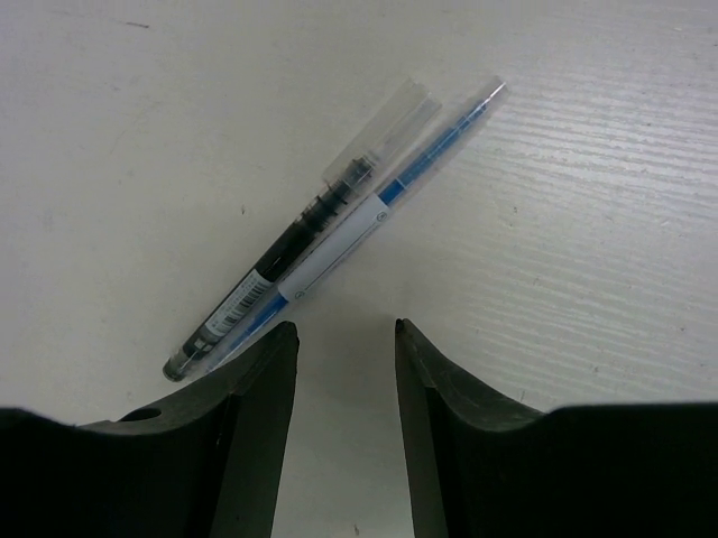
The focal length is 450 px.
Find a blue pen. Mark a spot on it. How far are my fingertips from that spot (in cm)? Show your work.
Where the fingertips would meet: at (345, 329), depth ≈ 14.9 cm
Blue pen: at (373, 212), depth ≈ 15.4 cm
Forward = object depth - fingertip depth = 15.4 - 14.9 = 0.5 cm
Right of the fingertips ≈ 0.9 cm
Down from the fingertips ≈ -4.0 cm
Total distance = sqrt(forward^2 + right^2 + down^2) = sqrt(0.5^2 + 0.9^2 + (-4.0)^2) = 4.1 cm
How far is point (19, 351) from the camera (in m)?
0.191
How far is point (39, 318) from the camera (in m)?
0.188
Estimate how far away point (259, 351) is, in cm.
11.2
